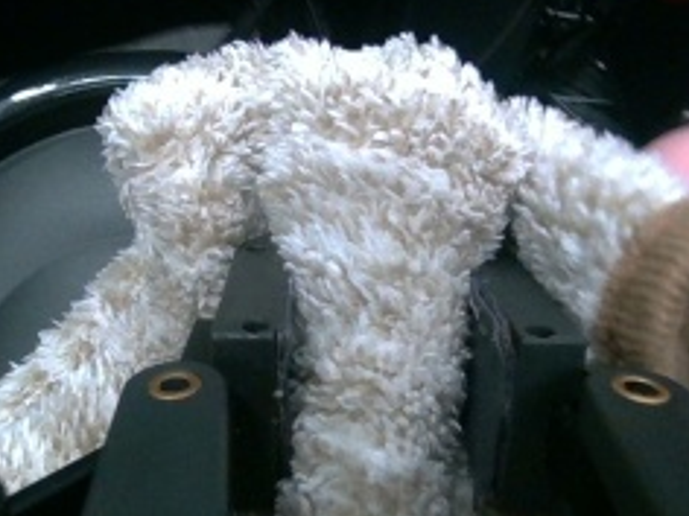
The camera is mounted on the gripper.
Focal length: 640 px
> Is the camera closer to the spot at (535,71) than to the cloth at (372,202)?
no
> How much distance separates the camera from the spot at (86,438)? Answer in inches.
3.5
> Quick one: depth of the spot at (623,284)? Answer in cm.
9.5
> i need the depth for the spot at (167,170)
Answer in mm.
105
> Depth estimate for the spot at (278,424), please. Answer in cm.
8.1
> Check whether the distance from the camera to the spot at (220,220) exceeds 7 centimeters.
yes
